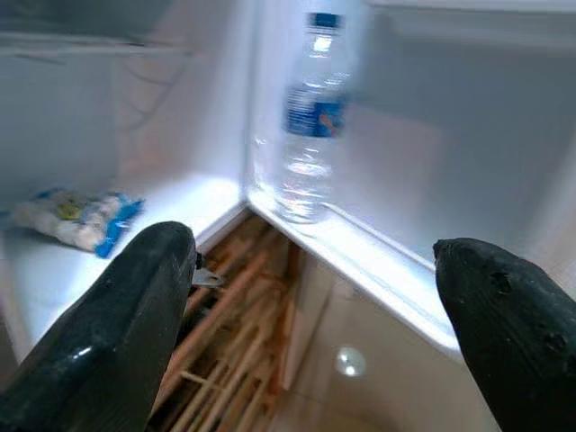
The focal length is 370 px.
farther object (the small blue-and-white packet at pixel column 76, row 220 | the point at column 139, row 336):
the small blue-and-white packet at pixel column 76, row 220
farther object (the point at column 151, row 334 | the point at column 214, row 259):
the point at column 214, row 259
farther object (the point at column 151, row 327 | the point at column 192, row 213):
the point at column 192, row 213
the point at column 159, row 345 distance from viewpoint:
7 cm
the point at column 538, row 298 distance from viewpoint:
7 cm
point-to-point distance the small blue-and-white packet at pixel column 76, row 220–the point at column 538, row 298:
42 cm
